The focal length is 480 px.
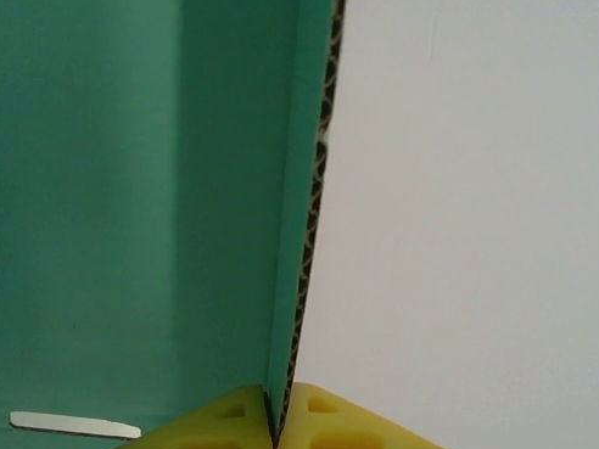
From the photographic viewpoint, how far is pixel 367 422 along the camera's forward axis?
0.244 feet

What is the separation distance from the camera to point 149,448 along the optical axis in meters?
0.066

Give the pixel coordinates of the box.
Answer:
(73, 183)

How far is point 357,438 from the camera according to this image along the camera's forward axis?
72mm

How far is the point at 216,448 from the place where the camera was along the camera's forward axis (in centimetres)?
7.0

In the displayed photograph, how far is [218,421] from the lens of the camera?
0.075 metres
